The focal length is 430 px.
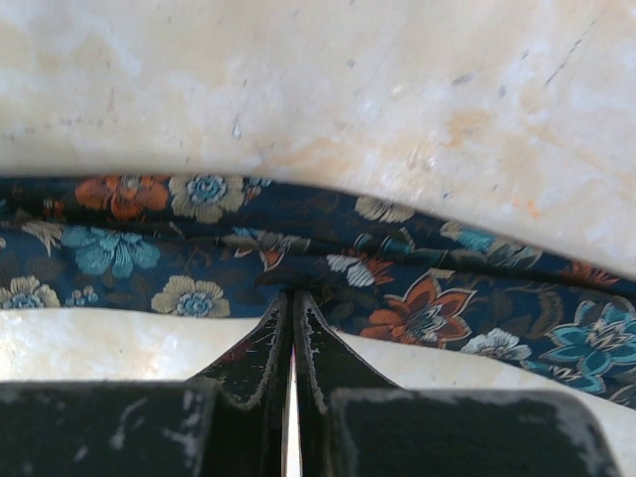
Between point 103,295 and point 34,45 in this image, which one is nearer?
point 34,45

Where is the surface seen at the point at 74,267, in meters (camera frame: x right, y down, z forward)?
(-0.081, 0.010, 0.139)

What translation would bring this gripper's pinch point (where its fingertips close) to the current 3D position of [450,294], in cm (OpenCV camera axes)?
(5.5, -0.2, 0.3)

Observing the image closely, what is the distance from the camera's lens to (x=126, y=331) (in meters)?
0.160

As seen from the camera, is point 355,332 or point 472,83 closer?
point 472,83

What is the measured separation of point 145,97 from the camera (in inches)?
5.14

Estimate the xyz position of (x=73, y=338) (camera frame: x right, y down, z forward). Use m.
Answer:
(-0.094, 0.038, 0.160)

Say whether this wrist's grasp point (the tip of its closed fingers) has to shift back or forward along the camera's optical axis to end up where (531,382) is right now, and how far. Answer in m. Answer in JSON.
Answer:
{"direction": "forward", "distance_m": 0.027}

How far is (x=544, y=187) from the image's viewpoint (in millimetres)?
146

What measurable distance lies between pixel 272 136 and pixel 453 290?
81mm

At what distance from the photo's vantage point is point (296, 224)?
5.72 inches

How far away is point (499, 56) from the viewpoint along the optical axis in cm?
13.1

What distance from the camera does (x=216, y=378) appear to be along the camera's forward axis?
0.076 meters

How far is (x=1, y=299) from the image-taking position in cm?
14.0

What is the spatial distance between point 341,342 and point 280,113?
0.074 m

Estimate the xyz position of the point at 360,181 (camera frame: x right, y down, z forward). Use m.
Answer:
(0.014, -0.019, 0.143)

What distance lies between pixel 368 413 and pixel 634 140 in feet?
0.507

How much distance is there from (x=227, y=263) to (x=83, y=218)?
50mm

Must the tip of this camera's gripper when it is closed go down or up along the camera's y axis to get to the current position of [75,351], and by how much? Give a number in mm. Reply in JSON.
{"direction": "down", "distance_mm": 22}

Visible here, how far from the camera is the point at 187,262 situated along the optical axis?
143 millimetres

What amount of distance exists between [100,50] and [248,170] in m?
0.056

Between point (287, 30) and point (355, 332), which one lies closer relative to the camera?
point (287, 30)

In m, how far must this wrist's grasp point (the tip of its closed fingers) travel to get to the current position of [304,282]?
0.007

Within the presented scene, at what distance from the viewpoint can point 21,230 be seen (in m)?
0.133

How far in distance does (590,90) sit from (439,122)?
0.156 ft
